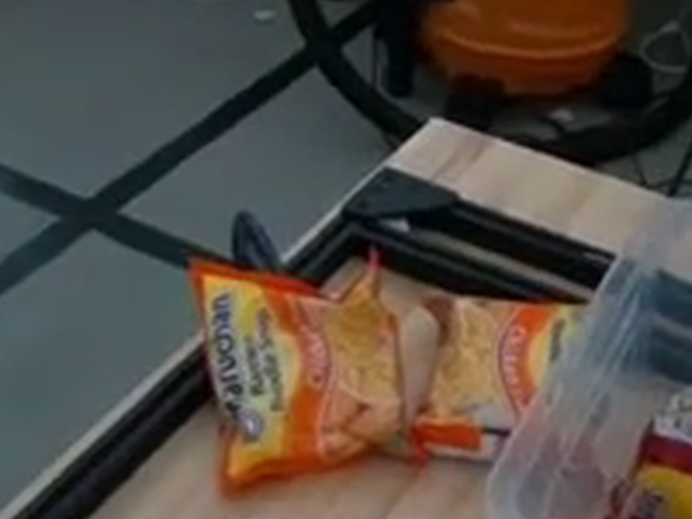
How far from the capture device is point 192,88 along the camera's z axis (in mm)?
2737

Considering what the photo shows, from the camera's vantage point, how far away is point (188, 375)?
0.670 metres

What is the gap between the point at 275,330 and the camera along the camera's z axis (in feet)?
2.119

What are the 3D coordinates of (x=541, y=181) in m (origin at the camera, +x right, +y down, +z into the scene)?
(0.149, -0.058, 0.848)

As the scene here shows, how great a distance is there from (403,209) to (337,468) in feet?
0.750

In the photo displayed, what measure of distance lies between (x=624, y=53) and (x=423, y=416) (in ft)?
7.088

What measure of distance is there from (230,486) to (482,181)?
340 millimetres

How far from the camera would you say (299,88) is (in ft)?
9.031

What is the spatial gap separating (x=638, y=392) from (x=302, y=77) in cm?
228.8

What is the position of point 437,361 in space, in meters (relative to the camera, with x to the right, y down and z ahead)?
(0.055, 0.061, 0.656)

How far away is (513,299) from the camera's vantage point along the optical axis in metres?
0.725

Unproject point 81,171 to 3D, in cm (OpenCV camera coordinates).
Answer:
(-53.8, -17.4, 245.2)

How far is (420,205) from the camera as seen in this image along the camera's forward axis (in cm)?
79.5

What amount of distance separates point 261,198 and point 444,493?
1806mm

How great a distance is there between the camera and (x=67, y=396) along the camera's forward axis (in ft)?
6.314

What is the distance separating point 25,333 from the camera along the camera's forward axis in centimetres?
205.0

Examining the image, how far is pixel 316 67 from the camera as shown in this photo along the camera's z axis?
283.0cm
